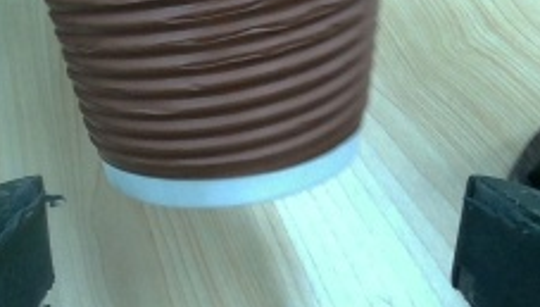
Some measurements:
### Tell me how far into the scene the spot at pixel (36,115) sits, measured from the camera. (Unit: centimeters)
24.3 centimeters.

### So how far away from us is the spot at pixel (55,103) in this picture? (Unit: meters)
0.247 meters.

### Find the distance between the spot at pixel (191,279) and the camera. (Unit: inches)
7.5 inches.

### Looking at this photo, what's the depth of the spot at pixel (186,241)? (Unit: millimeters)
200 millimeters.

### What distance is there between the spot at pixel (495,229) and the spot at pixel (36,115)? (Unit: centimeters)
21.8 centimeters.

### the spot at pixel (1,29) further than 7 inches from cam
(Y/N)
Y.

